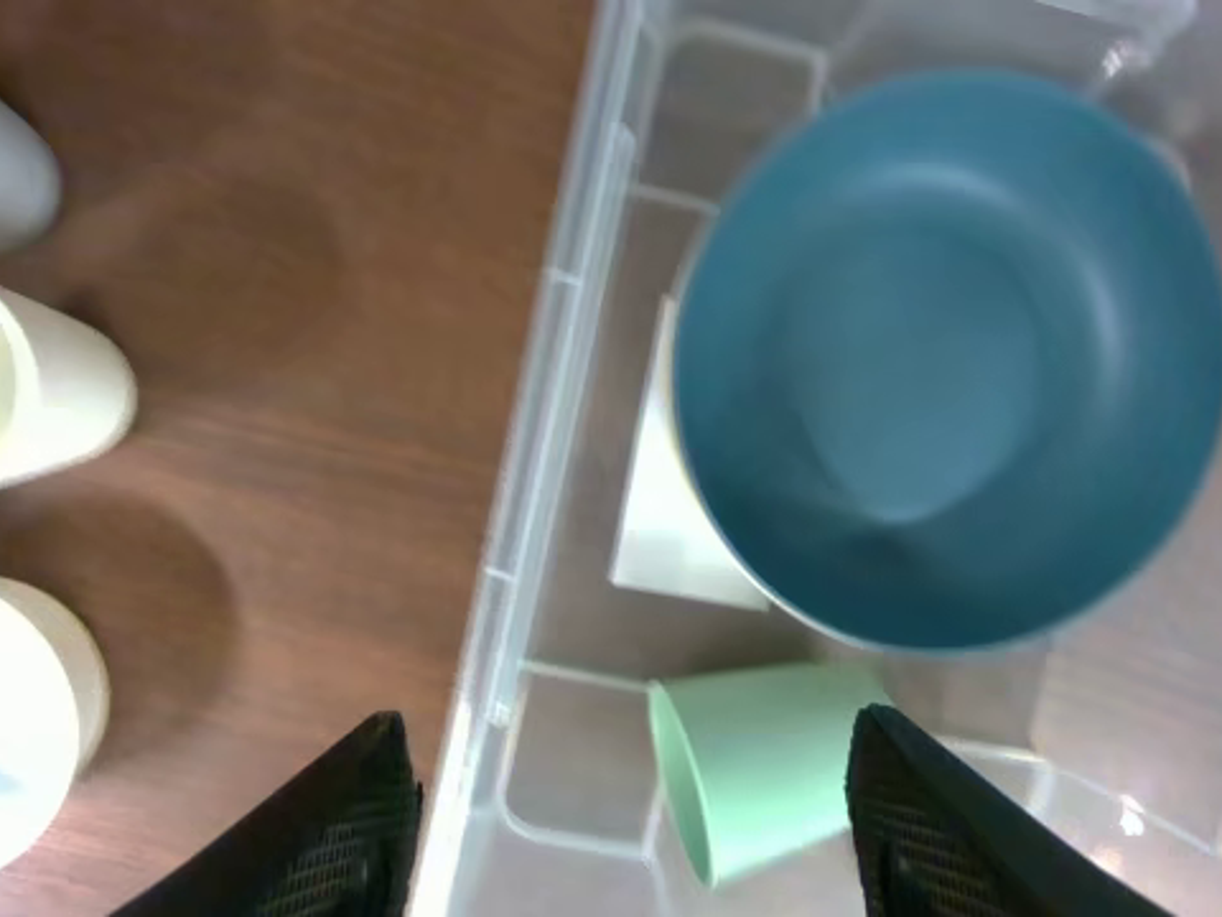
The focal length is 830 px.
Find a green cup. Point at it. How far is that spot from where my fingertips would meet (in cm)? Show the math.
Where the fingertips would meet: at (633, 754), depth ~ 9.5 cm
Green cup: at (749, 727), depth ~ 30.5 cm
Forward = object depth - fingertip depth = 30.5 - 9.5 = 21.0 cm
Right of the fingertips ~ 4.1 cm
Down from the fingertips ~ 6.4 cm
Distance = sqrt(forward**2 + right**2 + down**2) = sqrt(21.0**2 + 4.1**2 + 6.4**2) = 22.3 cm
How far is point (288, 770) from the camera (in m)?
0.356
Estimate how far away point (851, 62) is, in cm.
35.9
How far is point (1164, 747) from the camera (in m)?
0.386
